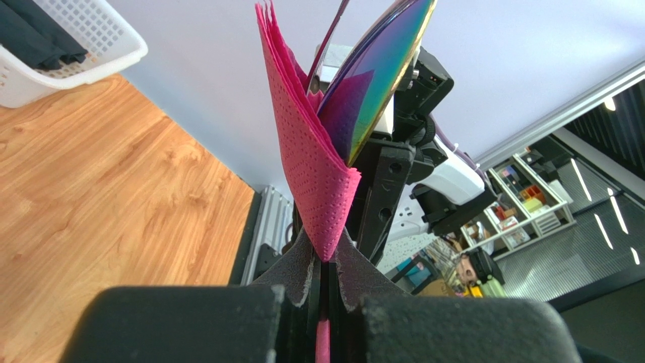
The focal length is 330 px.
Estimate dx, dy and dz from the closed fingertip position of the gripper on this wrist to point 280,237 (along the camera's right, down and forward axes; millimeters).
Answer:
(-111, 106, 634)

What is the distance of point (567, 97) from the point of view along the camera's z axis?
75.1cm

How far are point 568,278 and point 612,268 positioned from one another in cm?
43.0

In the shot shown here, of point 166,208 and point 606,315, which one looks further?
point 606,315

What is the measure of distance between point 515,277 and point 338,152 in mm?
4774

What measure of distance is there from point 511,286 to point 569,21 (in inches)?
164.31

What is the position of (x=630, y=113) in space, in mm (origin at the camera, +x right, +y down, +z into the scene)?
(3328, -779, 3549)

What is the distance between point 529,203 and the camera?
13.559 ft

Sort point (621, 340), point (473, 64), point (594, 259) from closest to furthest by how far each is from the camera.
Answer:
point (473, 64) < point (621, 340) < point (594, 259)

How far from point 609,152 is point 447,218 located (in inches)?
197.56

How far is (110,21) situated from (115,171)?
268mm

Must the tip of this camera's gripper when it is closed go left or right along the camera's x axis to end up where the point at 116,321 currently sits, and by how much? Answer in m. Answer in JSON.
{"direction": "left", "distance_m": 0.019}

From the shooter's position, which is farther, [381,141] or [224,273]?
[224,273]

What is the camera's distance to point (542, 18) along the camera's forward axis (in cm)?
64.7

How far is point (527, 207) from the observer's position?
412.7 centimetres

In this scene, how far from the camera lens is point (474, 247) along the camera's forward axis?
13.407ft

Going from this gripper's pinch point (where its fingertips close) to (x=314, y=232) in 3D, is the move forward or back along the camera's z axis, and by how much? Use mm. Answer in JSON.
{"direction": "back", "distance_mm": 47}

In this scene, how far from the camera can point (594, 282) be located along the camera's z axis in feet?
11.426

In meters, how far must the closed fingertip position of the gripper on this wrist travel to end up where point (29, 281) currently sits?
0.388

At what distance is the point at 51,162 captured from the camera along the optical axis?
438 mm

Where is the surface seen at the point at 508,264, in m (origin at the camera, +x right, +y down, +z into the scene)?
(2.338, 1.025, 4.180)

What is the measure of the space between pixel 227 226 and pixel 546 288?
14.471ft

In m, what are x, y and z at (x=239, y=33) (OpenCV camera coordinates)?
(-0.173, -0.299, 0.642)

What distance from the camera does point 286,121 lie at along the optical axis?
99 millimetres

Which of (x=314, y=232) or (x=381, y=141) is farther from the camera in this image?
(x=381, y=141)

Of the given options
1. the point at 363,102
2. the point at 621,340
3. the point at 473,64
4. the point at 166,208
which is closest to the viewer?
the point at 363,102

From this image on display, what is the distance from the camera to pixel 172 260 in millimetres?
508
